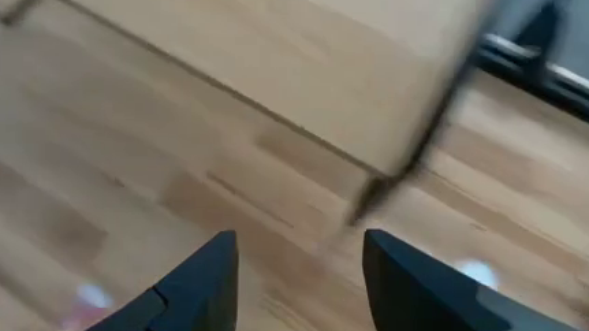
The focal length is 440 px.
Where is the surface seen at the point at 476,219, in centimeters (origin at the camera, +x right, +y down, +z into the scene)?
(16.2, 4.8, 40.4)

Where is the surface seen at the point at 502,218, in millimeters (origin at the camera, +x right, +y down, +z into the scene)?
(185, 47, 407)

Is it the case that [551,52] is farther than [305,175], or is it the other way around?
[551,52]

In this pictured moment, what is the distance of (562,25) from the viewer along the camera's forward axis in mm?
440

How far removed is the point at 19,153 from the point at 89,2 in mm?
195

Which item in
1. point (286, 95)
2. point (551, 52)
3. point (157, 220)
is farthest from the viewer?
point (551, 52)

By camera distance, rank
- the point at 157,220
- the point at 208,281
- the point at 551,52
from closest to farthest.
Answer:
the point at 208,281, the point at 157,220, the point at 551,52

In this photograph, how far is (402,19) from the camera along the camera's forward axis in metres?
0.29

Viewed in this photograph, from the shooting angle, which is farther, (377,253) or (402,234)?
(402,234)

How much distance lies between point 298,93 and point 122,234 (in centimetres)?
21.6

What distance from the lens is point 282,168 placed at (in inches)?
16.01

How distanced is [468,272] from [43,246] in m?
0.37

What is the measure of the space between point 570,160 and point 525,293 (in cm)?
13.6

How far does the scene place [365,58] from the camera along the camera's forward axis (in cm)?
27.8

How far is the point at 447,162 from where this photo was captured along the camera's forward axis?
16.53 inches

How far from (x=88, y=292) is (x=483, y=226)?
349mm

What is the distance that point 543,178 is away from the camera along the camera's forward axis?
0.42m

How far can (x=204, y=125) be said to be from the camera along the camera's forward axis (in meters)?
0.41

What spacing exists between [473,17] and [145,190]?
11.56 inches

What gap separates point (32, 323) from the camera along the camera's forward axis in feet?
1.15

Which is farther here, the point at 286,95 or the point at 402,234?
the point at 402,234

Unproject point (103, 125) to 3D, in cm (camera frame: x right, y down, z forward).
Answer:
(-18.2, -3.8, 40.8)

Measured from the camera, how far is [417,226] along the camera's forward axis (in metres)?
0.40
